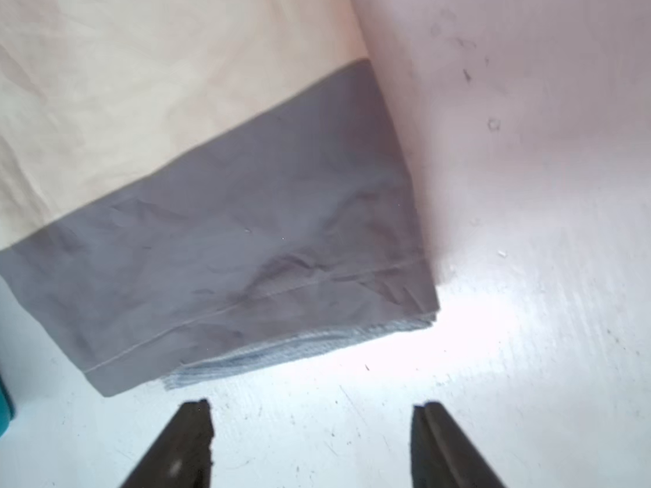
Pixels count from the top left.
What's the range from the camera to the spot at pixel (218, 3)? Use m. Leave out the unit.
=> 0.14
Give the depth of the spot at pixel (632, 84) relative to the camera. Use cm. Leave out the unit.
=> 14
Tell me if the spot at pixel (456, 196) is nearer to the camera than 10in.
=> Yep.
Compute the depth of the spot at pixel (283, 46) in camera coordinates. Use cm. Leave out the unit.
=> 15
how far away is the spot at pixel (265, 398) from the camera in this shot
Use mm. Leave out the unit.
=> 230
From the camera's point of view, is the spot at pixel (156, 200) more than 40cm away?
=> Nope.
